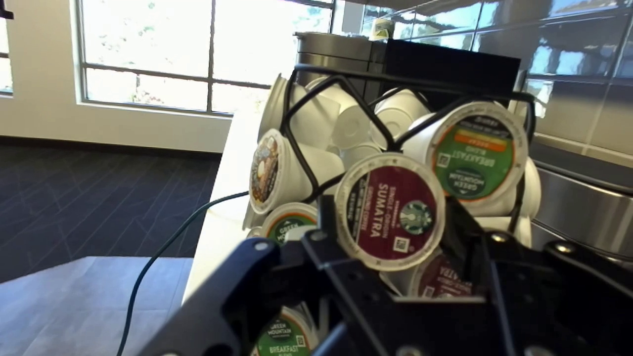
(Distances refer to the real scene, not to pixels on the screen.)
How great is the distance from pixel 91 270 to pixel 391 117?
2095mm

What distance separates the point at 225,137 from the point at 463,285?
3.917 meters

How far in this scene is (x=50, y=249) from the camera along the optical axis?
2.016 meters

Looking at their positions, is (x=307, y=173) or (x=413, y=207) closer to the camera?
(x=413, y=207)

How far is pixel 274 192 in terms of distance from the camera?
19.7 centimetres

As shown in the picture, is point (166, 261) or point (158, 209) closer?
point (166, 261)

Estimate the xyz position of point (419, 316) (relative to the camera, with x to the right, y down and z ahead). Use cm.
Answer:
(2.5, 3.4, 9.0)

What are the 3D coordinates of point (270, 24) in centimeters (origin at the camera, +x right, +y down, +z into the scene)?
(-49.4, -156.9, 367.4)

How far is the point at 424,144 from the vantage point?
190 mm

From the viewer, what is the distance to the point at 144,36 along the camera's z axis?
3569 mm

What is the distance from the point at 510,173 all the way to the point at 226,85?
3.911m

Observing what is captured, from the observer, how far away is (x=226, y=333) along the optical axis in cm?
8.4

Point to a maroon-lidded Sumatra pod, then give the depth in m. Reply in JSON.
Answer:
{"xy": [395, 220], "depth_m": 0.154}

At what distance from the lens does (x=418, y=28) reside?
1.268 meters

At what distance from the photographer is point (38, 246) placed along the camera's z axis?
2034mm

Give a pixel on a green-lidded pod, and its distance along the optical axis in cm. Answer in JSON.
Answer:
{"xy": [474, 160], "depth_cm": 18.9}

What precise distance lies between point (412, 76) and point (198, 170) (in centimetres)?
336.0

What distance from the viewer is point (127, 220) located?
8.106 ft

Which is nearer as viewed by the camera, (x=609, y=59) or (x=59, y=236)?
(x=609, y=59)
